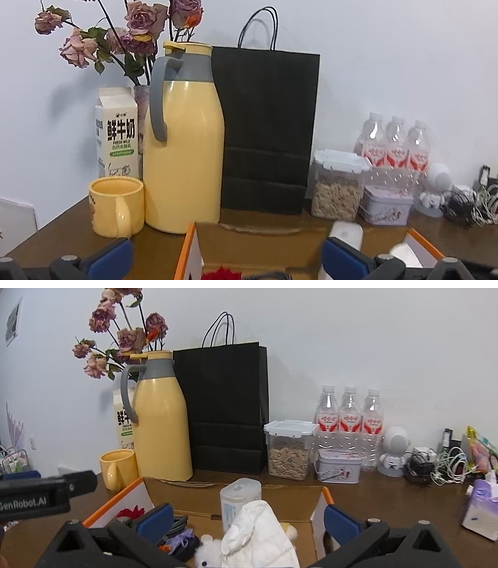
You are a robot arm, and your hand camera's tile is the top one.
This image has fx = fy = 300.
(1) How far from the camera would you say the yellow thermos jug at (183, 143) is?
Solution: 45.1cm
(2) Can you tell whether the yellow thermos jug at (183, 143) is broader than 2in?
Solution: Yes
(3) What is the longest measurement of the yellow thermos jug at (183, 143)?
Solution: 31.0cm
